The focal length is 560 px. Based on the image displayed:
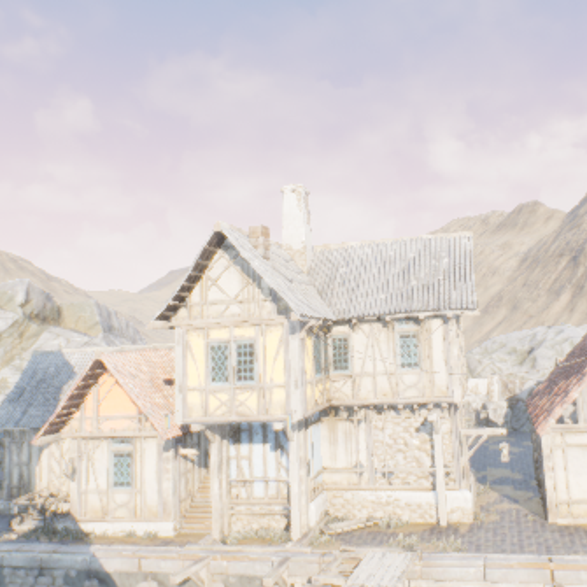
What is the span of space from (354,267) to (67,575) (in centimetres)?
1365

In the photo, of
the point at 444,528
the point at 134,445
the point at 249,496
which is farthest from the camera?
the point at 134,445

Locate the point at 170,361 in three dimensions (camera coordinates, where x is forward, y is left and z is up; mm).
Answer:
(23897, 4745, -2700)

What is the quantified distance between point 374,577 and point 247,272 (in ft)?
30.4

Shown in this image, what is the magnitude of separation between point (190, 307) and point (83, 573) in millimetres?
8919

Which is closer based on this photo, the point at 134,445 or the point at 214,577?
the point at 214,577

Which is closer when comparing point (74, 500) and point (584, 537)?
point (584, 537)

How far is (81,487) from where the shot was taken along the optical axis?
863 inches

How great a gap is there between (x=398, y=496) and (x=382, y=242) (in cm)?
925

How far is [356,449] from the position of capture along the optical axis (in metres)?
20.2

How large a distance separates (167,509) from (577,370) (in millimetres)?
15171

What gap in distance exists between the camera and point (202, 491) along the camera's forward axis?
22.0 meters

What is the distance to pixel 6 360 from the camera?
47580mm

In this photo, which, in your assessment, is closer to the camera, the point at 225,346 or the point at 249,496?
the point at 225,346

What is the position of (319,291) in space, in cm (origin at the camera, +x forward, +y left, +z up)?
(2092, -109, 9)

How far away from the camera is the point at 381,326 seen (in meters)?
19.6

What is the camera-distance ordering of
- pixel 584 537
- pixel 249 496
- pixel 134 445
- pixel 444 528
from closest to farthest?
1. pixel 584 537
2. pixel 444 528
3. pixel 249 496
4. pixel 134 445

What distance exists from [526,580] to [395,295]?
9.42 meters

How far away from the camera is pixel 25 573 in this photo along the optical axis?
792 inches

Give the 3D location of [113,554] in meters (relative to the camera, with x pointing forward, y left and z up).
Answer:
(19.04, 5.39, -8.03)

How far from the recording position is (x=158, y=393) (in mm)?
21520

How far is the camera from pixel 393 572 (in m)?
14.9

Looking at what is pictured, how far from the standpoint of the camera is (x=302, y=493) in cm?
1876
